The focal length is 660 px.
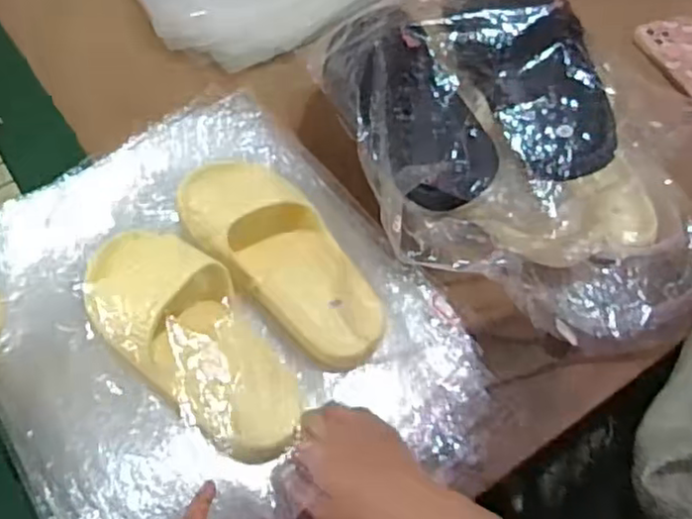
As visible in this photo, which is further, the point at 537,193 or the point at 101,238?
the point at 101,238

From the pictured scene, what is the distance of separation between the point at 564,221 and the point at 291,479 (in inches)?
12.78

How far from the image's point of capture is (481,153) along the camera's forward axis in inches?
21.99

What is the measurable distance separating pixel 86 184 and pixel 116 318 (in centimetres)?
17.4

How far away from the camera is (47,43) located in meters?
0.815

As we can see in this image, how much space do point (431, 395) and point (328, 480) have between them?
143 mm

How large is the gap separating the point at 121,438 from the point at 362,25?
0.439 m

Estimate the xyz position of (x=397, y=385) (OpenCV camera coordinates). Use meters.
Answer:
(0.043, 0.107, 0.565)

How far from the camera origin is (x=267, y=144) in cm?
66.6

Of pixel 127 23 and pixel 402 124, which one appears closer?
pixel 402 124

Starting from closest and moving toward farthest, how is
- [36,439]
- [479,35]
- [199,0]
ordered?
[36,439]
[479,35]
[199,0]

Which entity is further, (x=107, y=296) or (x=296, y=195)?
(x=296, y=195)

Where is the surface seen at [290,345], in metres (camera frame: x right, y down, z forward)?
(-0.049, 0.075, 0.581)

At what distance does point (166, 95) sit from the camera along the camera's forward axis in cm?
79.9

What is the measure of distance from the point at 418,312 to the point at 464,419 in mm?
99

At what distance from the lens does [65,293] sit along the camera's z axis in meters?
0.567

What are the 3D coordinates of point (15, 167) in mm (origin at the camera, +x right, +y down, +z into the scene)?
(-351, -97, 683)

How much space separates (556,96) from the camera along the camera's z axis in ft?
1.884

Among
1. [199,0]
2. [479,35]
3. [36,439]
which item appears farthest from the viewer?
[199,0]

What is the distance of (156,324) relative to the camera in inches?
20.31

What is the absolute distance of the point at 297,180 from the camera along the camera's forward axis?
2.091 feet

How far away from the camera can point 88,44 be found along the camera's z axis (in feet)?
2.678

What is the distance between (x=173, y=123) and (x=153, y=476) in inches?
14.18
